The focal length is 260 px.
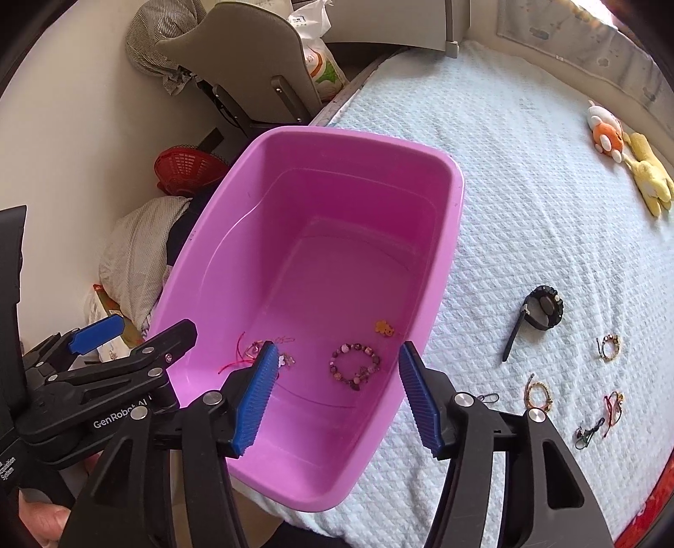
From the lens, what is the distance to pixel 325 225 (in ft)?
1.425

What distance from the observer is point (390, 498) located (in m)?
0.271

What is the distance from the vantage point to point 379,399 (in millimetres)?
171

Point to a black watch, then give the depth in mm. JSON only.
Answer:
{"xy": [542, 313], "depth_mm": 301}

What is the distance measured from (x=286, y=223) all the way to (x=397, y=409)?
314 millimetres

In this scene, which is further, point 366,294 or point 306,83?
point 306,83

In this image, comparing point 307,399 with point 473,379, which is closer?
point 473,379

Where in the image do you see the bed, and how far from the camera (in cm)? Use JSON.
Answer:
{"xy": [528, 169], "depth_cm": 39.2}

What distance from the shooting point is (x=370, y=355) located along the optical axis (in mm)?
350

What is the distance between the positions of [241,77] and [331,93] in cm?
26.8

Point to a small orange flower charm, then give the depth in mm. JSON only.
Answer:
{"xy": [385, 327], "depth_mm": 358}

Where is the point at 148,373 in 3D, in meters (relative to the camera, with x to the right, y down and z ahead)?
(-0.084, 0.043, 0.087)

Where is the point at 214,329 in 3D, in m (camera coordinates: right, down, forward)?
(-0.165, 0.073, 0.315)

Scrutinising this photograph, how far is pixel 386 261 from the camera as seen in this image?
1.293 feet

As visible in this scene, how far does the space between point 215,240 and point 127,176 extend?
3.102 ft

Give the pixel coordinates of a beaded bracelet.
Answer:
(355, 366)

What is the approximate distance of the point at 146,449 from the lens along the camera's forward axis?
4.8 cm

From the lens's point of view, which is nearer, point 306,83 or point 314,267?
point 314,267

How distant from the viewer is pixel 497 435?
0.199 feet

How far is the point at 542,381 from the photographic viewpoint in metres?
0.279
